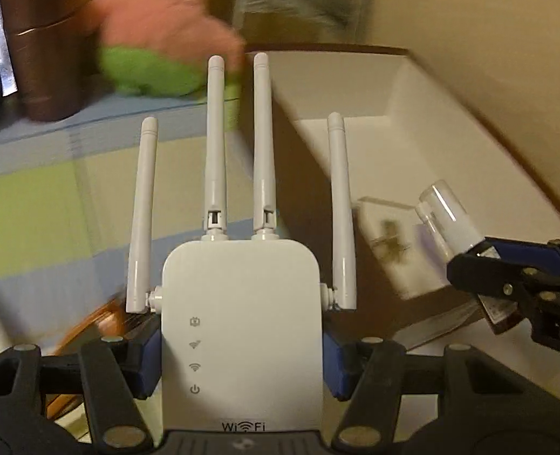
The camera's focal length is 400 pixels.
Question: How far is the spot at pixel (434,373) away from the spray bottle located at (448,216)? Roughly is fine.
Answer: 0.13 m

Question: How far does the bedspread located at (11,205) lie from the point of view of this shot? Roughly is fine.
Answer: 0.36 m

Question: What's the depth to the spray bottle located at (448,216)? Roughly is fine.
Answer: 0.20 m

Question: Please identify which of the spot at pixel (434,373) and the white WiFi repeater located at (240,334) is nearest the camera.
Answer: The spot at pixel (434,373)

Question: does the camera sit more than 0.3 m from the spot at pixel (383,92)
Answer: Yes

Question: Next: the spot at pixel (88,106) or the spot at pixel (205,270), which is closer to the camera?
Answer: The spot at pixel (205,270)

